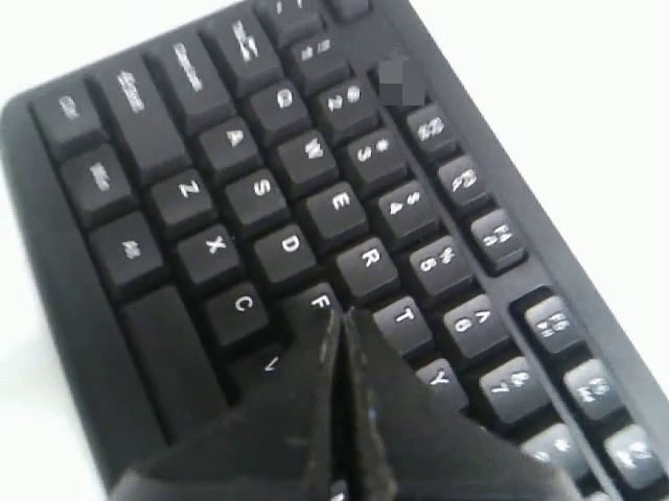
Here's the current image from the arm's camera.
TCP approach distance the keyboard @ (x=256, y=164)	4.9cm
the keyboard @ (x=256, y=164) sideways correction	Left 2.4cm
the keyboard @ (x=256, y=164) above/below tool axis (wrist cam)	Up 3.9cm
